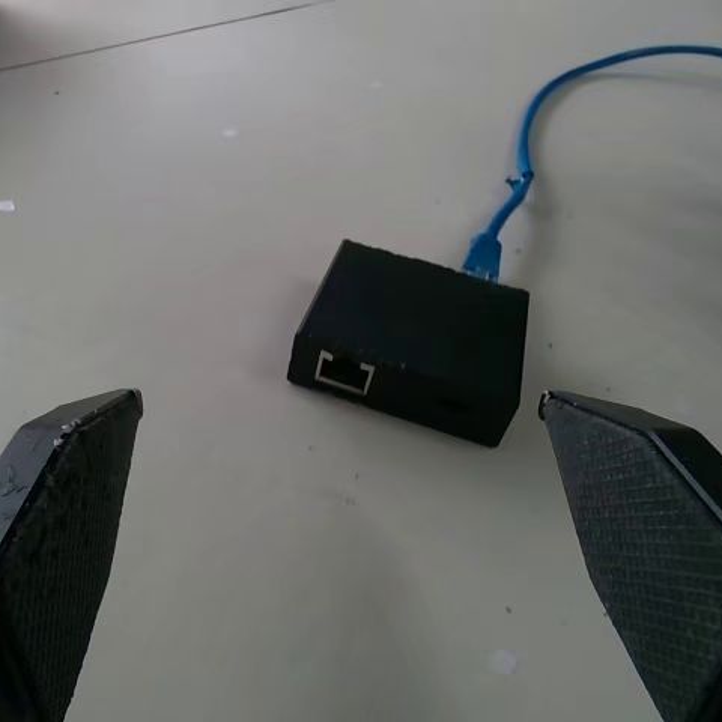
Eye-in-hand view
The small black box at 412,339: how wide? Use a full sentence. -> The small black box at 412,339 is approximately 54 mm in width.
